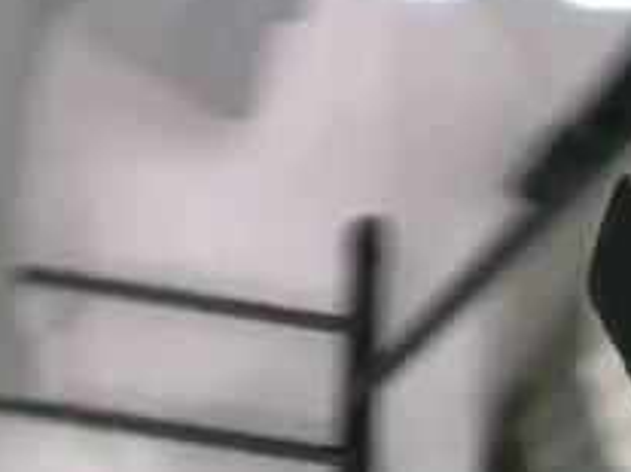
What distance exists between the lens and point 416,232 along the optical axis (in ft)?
3.853

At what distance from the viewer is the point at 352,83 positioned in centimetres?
124.8

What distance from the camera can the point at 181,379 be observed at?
3.405 ft

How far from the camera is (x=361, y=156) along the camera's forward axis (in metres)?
1.202

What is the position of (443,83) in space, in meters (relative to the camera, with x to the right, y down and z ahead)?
(0.154, -0.192, 1.283)

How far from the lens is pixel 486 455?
1.068 m

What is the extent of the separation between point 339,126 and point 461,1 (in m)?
0.277

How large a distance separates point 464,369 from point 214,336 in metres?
0.278

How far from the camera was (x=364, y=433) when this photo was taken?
1.035 m

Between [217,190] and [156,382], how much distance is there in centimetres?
24.0

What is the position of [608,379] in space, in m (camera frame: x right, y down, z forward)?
(0.207, 0.103, 0.759)

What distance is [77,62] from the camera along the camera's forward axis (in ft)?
3.856

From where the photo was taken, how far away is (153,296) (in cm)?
105.9

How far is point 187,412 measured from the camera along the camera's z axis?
1.025 meters

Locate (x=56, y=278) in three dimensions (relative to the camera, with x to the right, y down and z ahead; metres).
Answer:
(-0.280, 0.045, 1.044)
